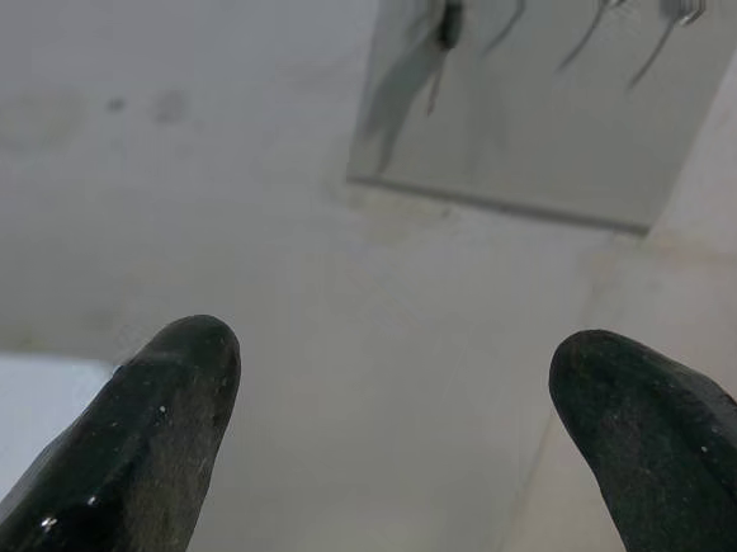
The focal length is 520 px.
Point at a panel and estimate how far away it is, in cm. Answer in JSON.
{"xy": [521, 127], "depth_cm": 41.8}
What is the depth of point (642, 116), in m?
0.425
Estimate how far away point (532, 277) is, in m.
0.488
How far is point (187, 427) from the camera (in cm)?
7.4
